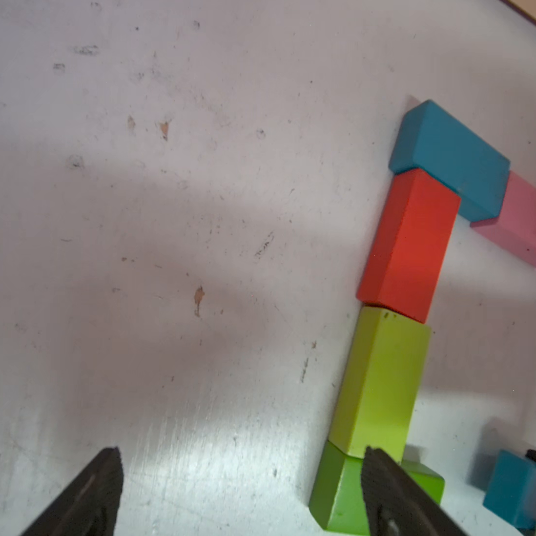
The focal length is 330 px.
* **lateral correction for the red block at (411, 246):** 7.6 cm right.
* **required lateral move for the pink block at (525, 228):** Right.
* **side shift to align with the lime block at (380, 382):** 6.0 cm right.
* **end effector approach distance the lime block at (380, 382):** 4.4 cm.
